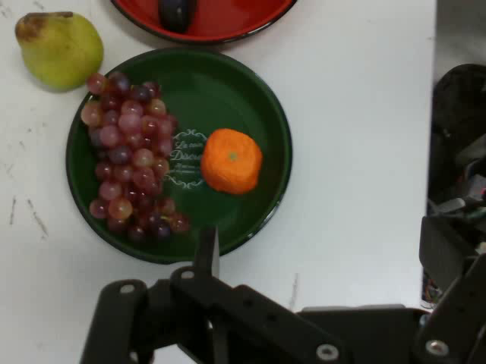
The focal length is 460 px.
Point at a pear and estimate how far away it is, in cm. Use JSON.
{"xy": [58, 48], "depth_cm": 43.0}
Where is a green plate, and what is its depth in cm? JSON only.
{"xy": [254, 94], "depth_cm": 45.3}
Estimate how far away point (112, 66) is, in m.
0.486
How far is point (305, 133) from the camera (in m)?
0.465
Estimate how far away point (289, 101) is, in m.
0.474
